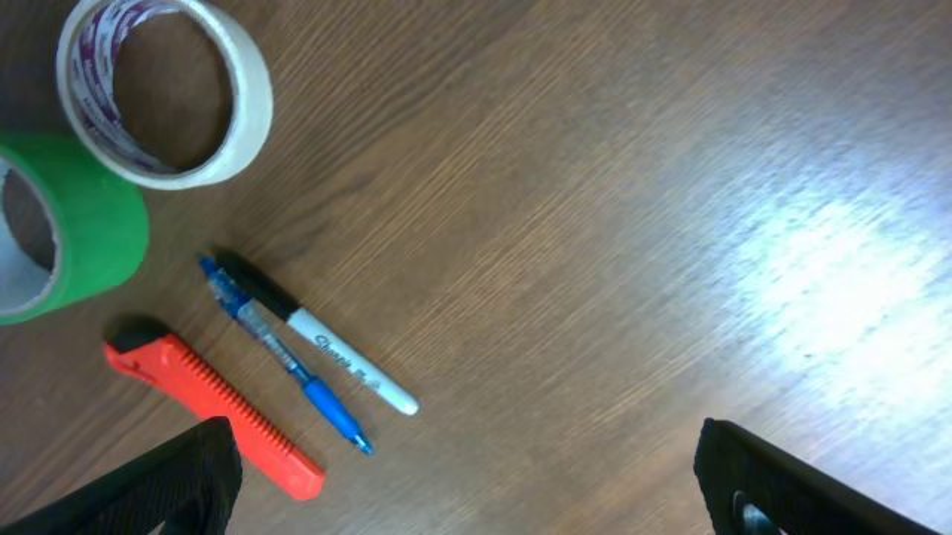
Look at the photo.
end effector tip to the blue pen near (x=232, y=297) distance (cm): 21.1
TCP correction for the white tape roll near (x=113, y=24) (cm; use signs: + is right and up): -17.0, 8.1
remaining stroke from fingertips to the green tape roll near (x=94, y=207) (cm): 14.6
L/R offset from the fingertips to the green tape roll near (x=94, y=207) (cm; positive means right): -18.1
camera depth of the white tape roll near (x=113, y=24) (cm): 22.5
